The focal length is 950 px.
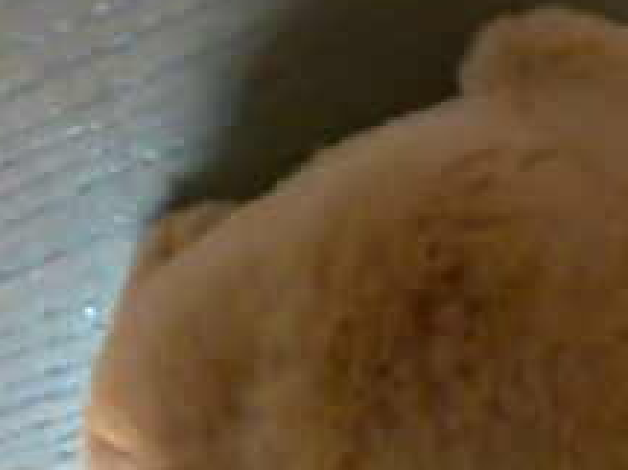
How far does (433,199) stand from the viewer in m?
0.085

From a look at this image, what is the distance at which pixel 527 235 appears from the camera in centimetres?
8.1

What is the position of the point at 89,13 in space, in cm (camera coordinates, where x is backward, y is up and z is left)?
(-13.3, 2.8, 2.8)

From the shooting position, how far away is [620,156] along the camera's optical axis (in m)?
0.087

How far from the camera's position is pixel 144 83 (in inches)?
5.33

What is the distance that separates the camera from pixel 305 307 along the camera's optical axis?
0.282 feet

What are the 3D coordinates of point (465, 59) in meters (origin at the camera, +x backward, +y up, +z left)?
(-0.123, 0.022, -0.020)

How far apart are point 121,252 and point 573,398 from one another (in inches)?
3.35

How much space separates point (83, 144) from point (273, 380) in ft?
0.212

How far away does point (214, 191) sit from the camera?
0.456 ft

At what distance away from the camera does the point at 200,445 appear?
3.73 inches

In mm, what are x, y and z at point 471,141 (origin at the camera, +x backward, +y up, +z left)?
(-89, 9, -15)

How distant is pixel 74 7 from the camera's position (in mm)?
133

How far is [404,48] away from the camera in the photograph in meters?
0.129
